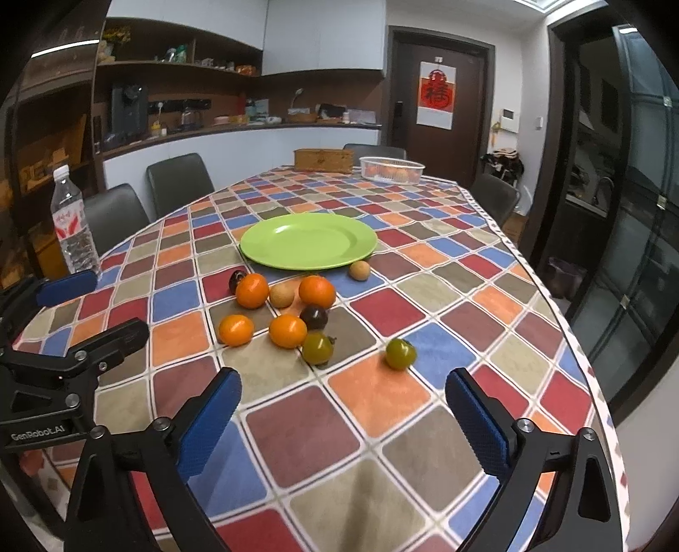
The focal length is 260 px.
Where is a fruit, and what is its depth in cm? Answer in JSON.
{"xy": [317, 290], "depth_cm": 27.1}
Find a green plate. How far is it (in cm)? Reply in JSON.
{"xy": [305, 240], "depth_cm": 43.1}
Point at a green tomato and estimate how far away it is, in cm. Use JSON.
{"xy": [402, 353], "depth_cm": 21.9}
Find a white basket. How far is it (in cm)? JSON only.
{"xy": [378, 169], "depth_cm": 88.1}
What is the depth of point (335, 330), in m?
0.267
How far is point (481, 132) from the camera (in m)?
1.811
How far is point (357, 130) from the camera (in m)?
1.798
